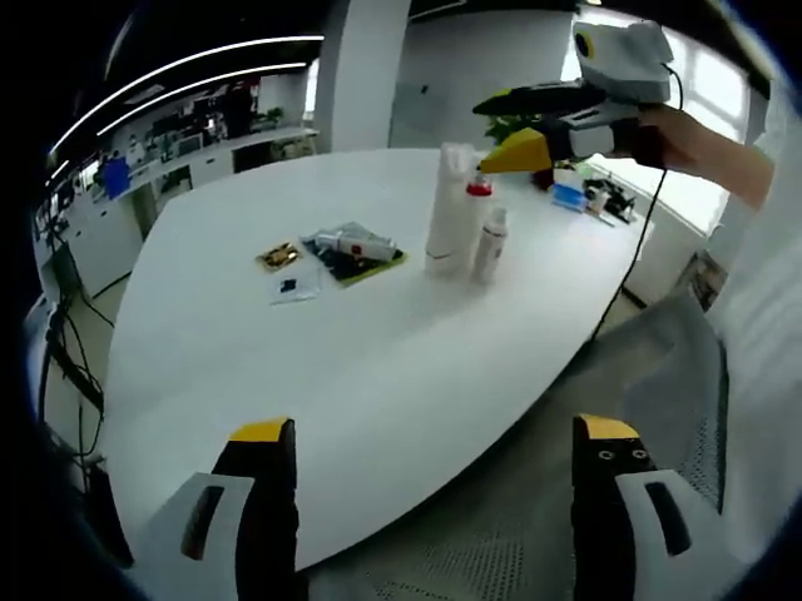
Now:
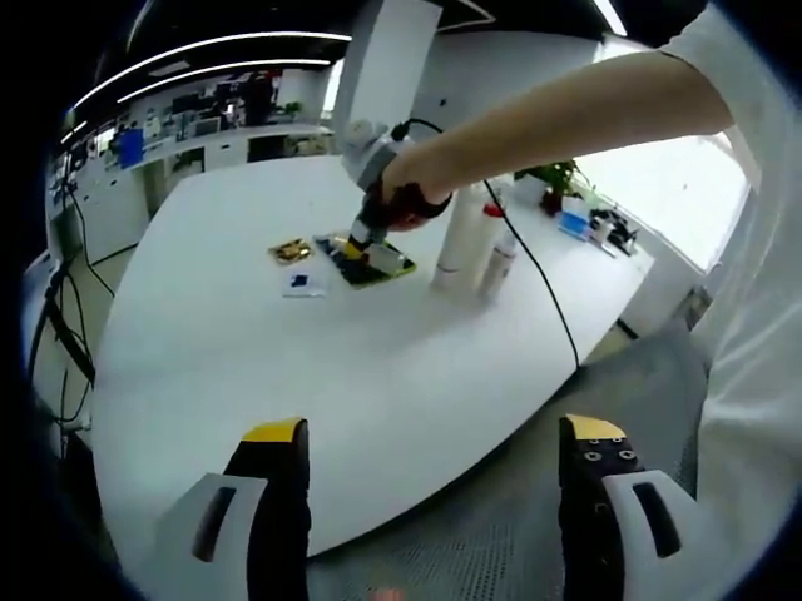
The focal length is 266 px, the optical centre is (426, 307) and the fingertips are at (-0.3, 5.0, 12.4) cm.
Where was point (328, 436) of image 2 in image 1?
[325, 436]
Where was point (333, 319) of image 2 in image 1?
[325, 319]
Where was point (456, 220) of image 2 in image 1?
[440, 204]
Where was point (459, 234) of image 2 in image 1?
[444, 218]
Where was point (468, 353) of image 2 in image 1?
[465, 340]
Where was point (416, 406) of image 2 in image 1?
[414, 400]
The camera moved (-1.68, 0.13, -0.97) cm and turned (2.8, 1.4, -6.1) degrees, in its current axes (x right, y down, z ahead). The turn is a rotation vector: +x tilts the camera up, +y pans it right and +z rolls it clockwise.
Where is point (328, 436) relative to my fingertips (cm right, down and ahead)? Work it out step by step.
Match in image 1: (325, 436)
Lens distortion: too large to triangulate
Depth by eye ≈ 19.5 cm
Right of the camera ≈ -8.3 cm
Down from the camera ≈ 10.9 cm
From the fingertips = (right, down, depth) − fingertips = (-8.3, 10.9, 19.5) − (-0.3, 5.0, 12.4) = (-8.0, 5.9, 7.1) cm
Between the fingers? no
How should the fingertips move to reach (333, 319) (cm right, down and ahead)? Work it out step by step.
Match in image 1: (325, 319)
Lens distortion: too large to triangulate
Depth by eye ≈ 29.7 cm
Right of the camera ≈ -10.9 cm
Down from the camera ≈ 1.4 cm
From the fingertips = (right, down, depth) − fingertips = (-10.9, 1.4, 29.7) − (-0.3, 5.0, 12.4) = (-10.6, -3.6, 17.3) cm
Between the fingers? no
